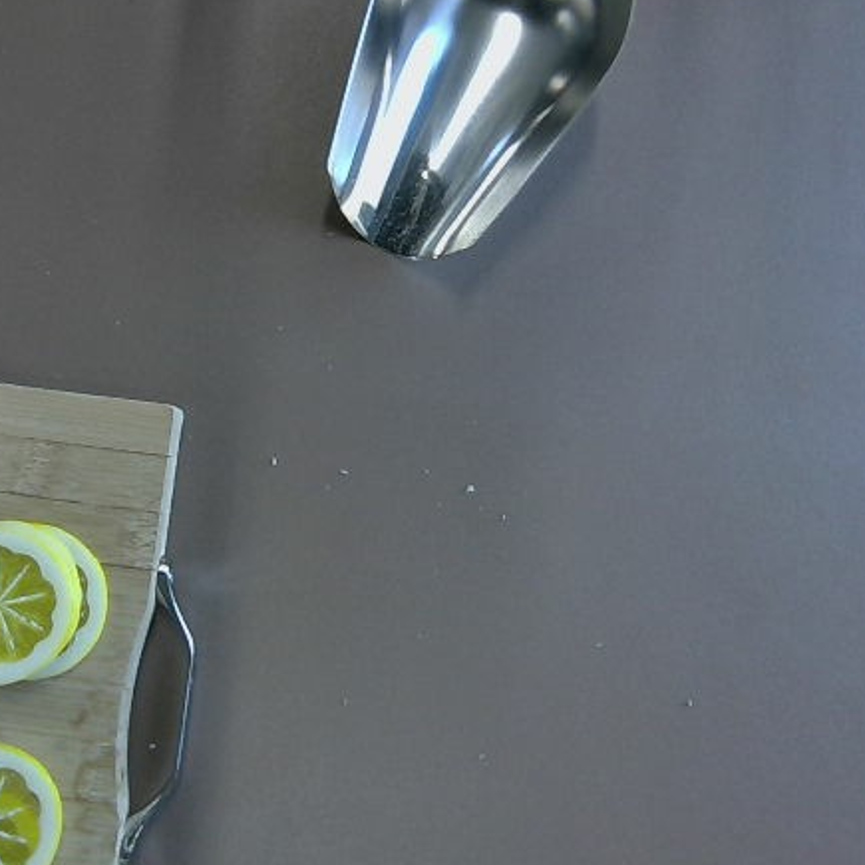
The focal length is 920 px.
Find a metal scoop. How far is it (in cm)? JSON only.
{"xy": [480, 90], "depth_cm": 36.2}
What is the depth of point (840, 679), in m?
0.368
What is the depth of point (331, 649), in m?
0.370
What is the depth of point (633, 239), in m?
0.382
